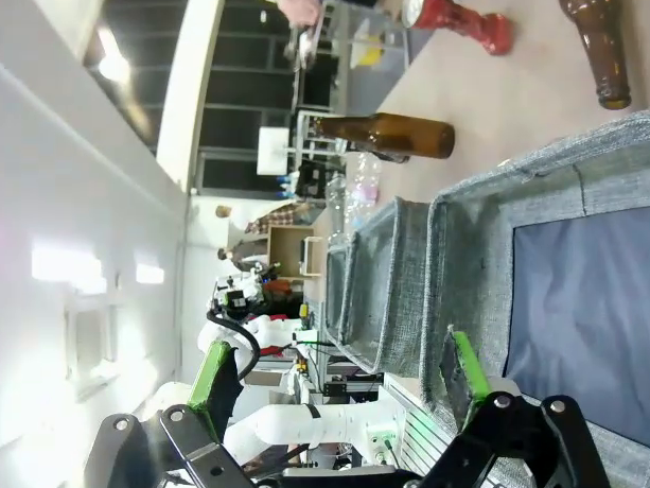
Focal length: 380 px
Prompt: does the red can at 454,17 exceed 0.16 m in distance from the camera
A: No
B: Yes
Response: B

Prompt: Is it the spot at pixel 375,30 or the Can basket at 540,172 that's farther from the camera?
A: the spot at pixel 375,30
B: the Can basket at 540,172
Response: A

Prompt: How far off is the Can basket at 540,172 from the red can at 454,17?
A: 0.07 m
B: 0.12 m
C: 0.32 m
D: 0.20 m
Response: D

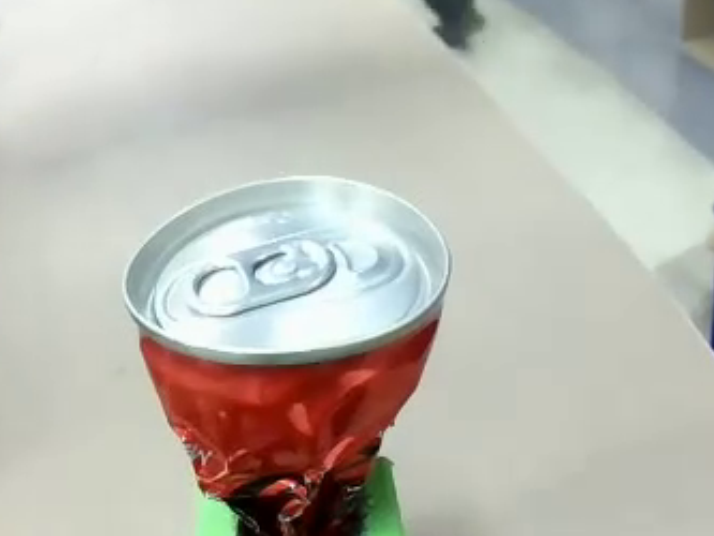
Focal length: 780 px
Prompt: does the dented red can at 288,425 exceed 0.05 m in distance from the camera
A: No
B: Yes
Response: B

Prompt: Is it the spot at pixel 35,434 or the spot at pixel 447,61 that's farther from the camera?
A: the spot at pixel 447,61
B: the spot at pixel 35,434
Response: A

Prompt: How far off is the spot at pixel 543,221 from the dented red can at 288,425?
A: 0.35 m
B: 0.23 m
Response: B

